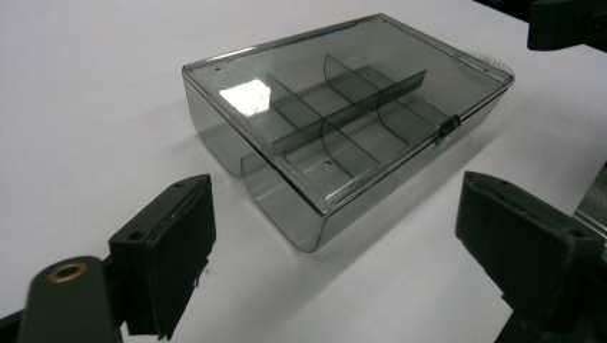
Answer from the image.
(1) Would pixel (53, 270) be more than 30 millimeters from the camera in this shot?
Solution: Yep.
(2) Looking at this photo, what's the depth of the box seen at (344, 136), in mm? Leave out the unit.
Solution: 222
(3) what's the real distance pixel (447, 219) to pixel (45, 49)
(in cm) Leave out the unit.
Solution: 32.9
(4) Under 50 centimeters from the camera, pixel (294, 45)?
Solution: Yep.
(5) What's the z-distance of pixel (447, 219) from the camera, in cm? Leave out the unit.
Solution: 18.6
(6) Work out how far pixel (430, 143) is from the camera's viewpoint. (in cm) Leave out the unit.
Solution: 16.1
